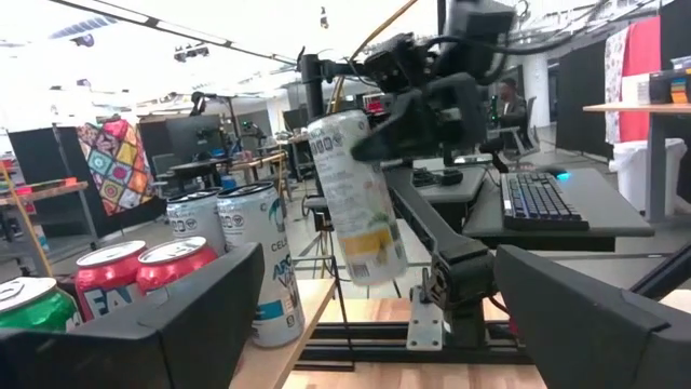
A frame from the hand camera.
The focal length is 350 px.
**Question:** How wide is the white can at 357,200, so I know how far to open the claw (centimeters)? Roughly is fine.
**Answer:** 5 cm

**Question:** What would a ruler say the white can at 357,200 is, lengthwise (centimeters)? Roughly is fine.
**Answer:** 15 cm

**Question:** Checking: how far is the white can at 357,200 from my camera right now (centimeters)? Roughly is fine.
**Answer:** 30 cm

